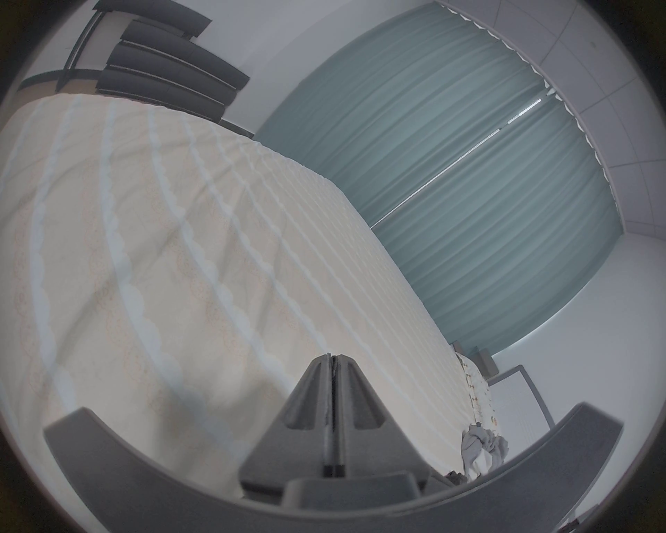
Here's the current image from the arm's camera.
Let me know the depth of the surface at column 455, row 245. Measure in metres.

Approximately 1.231 m.

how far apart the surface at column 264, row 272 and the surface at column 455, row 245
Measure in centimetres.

I'd say 146.1 cm.

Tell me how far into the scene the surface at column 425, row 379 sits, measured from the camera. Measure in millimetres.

Looks like 421 mm.

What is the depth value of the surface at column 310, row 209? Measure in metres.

Its depth is about 0.485 m.

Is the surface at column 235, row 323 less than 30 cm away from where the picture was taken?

Yes.

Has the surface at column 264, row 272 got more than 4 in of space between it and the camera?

Yes.

